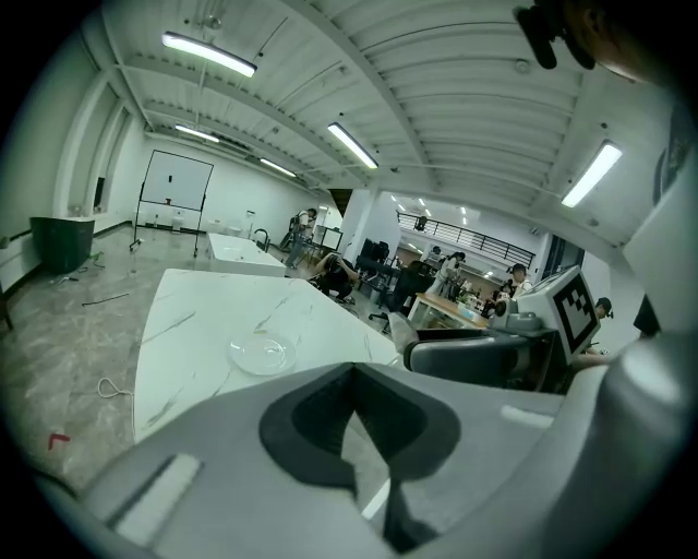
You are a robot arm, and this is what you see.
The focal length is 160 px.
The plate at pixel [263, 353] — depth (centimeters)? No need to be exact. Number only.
34

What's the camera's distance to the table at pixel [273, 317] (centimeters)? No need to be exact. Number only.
50

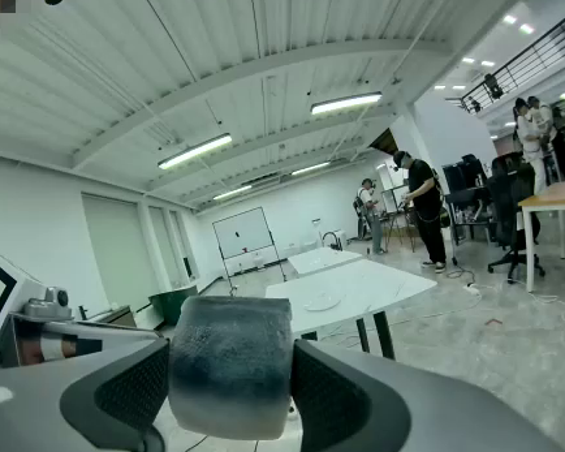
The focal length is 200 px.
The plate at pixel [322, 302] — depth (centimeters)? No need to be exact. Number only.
82

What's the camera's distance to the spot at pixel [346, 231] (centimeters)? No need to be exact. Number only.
541

